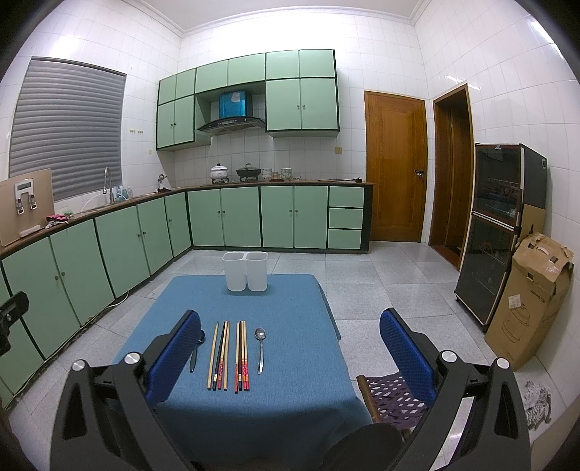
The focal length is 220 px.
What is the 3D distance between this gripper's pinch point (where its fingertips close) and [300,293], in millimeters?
627

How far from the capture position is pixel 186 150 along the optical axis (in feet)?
9.173

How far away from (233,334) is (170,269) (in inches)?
75.17

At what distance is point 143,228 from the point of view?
1.736 meters

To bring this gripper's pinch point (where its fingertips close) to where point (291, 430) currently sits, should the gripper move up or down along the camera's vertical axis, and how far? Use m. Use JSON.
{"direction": "down", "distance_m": 0.321}

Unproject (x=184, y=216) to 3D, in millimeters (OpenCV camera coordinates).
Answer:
(-1274, -361, 2457)

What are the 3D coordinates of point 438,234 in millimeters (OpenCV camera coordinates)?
(2074, -166, 2613)

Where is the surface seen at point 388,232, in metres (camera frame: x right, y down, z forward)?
(1.350, -0.197, 2.848)

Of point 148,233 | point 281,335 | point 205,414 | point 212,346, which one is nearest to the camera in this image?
point 205,414

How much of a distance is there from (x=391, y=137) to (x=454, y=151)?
0.920 meters

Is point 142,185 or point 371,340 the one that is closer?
point 371,340

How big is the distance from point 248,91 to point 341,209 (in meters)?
1.878

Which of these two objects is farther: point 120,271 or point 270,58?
point 270,58

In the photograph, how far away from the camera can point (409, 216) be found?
107.99 inches

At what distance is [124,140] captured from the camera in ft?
5.871

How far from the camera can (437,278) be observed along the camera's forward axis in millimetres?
1787

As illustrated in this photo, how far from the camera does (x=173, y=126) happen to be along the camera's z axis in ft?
7.426

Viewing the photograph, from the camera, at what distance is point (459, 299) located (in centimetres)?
138.4

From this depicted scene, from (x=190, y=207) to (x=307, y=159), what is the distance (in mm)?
1570

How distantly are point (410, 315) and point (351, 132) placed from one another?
2.253 meters

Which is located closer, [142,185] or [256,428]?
[256,428]

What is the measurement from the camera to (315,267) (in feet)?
6.968

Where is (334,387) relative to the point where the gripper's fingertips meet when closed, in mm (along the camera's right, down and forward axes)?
(90, 251, 255)

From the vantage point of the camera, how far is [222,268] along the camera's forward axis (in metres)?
2.137

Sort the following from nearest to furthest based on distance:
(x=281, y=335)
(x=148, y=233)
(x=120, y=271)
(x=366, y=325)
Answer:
1. (x=281, y=335)
2. (x=366, y=325)
3. (x=120, y=271)
4. (x=148, y=233)

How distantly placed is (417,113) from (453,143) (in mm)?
635

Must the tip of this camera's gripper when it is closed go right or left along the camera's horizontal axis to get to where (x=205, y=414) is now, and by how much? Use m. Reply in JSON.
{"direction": "left", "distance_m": 0.163}
